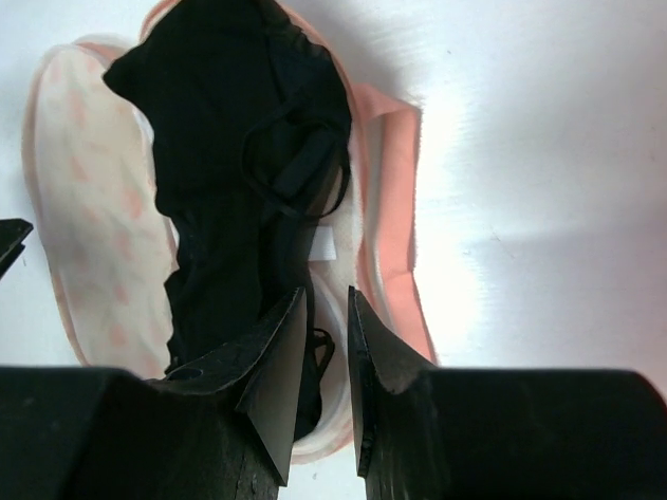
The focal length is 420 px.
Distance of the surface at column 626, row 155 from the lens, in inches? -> 7.5
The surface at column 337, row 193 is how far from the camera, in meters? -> 0.240
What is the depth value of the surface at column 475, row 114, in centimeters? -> 21.7
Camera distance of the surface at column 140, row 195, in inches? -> 13.5
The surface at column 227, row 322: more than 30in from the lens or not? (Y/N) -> N
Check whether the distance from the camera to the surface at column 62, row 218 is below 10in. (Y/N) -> N
